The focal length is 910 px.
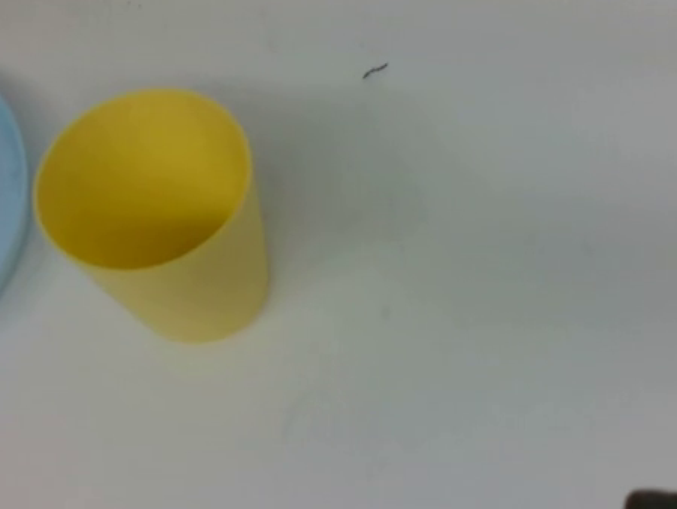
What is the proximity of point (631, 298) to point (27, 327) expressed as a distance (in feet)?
0.845

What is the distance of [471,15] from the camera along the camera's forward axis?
452mm

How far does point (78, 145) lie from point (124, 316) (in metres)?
0.092

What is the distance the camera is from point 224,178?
0.367m

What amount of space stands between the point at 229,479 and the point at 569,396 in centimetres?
13.7

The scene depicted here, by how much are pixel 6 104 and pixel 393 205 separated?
0.669 ft

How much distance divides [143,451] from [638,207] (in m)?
0.230

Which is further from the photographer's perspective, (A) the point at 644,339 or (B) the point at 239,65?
(B) the point at 239,65

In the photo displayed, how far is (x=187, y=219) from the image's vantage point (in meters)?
0.387

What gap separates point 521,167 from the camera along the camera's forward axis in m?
0.407

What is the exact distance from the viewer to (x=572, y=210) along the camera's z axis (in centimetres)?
39.4

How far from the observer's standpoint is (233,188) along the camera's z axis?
0.369 meters

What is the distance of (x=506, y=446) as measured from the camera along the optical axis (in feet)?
1.142

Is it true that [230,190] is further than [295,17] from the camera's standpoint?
No

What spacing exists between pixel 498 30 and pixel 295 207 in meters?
0.132

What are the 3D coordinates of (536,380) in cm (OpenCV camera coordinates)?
(7.8, 5.0, 36.0)

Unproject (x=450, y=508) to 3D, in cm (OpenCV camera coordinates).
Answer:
(4.2, 9.6, 33.9)

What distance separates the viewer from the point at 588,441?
34.5 cm

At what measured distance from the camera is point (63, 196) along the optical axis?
32.7 centimetres

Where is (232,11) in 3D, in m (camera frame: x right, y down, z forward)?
(-0.055, -0.125, 0.478)
